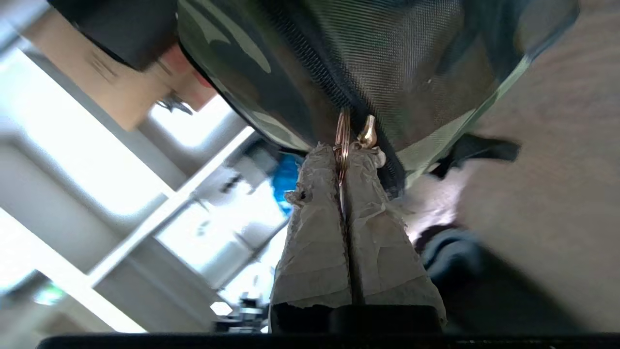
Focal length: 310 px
Operator: What's the additional depth of the spot at pixel (452, 260) compared with the spot at pixel (500, 319)? Reply in plain English.
Robot: The offset in depth of the spot at pixel (452, 260) relative to the spot at pixel (500, 319) is 0.102 m.
Operator: distance from the spot at pixel (531, 312) to the spot at pixel (547, 323)? Reply in plain English.
Robot: Measured point to point, the spot at pixel (531, 312) and the spot at pixel (547, 323) are 0.026 m apart.
Operator: distance from camera to the spot at pixel (547, 323)? Reply in plain English.
Robot: From where the picture was taken, the spot at pixel (547, 323) is about 0.514 m away.
Operator: Can you tell how far the spot at pixel (490, 318) is from the camera? Reply in plain English.
Robot: Seen from the camera, the spot at pixel (490, 318) lies at a depth of 0.554 m.
Operator: what is distance between the spot at pixel (500, 319) and the spot at pixel (490, 318)
Reply in plain English.
Robot: The Euclidean distance from the spot at pixel (500, 319) to the spot at pixel (490, 318) measures 0.015 m.
Operator: How far from the camera would you say the spot at pixel (531, 312) is? Reply in plain English.
Robot: Judging by eye, the spot at pixel (531, 312) is 0.536 m from the camera.
